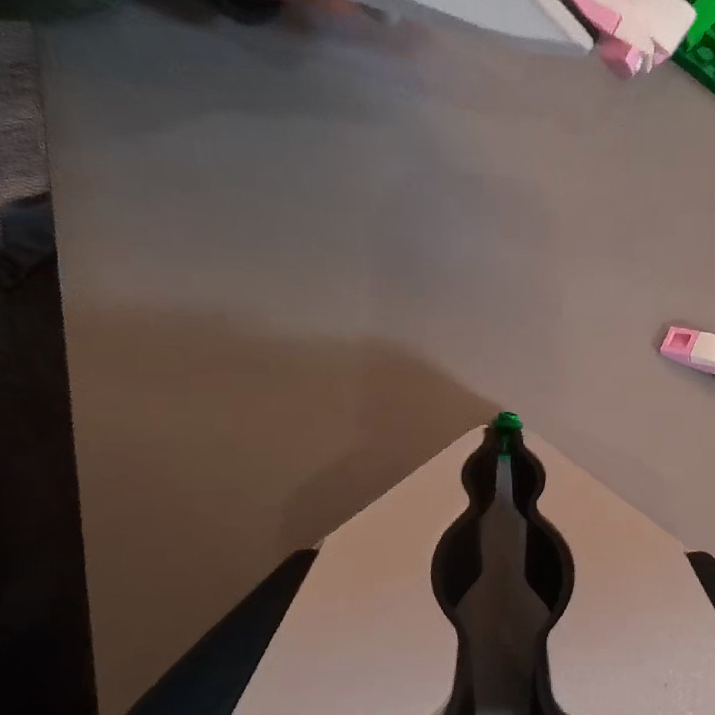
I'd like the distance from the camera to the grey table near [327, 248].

About 0.183 metres

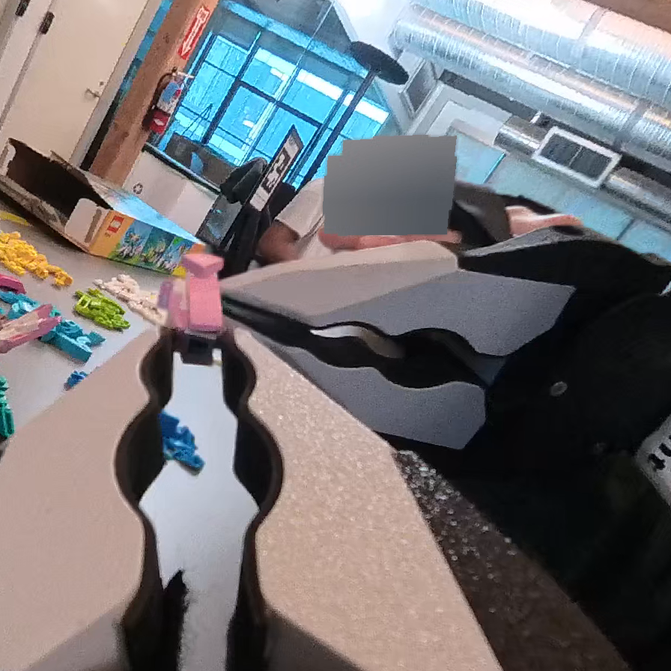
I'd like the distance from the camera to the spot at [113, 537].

About 0.073 metres

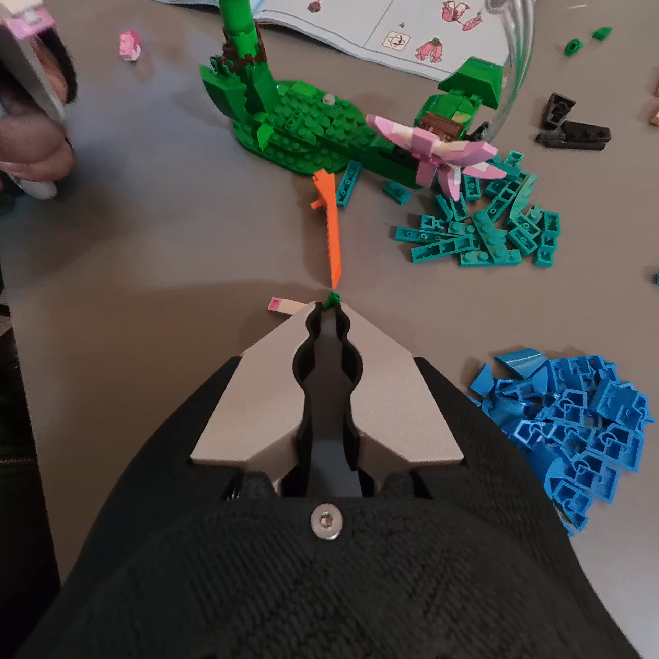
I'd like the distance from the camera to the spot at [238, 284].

About 0.164 metres

